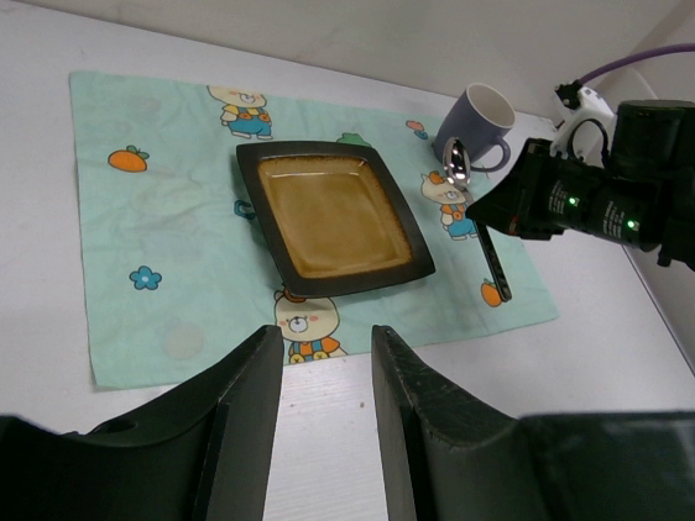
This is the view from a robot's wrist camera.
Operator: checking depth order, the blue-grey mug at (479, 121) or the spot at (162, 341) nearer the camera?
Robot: the spot at (162, 341)
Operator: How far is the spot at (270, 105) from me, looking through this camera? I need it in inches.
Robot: 24.4 in
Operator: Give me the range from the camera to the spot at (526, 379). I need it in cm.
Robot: 56.6 cm
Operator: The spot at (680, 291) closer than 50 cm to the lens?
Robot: no
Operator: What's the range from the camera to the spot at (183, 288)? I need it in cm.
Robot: 44.2 cm
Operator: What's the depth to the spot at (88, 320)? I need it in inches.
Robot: 15.4 in
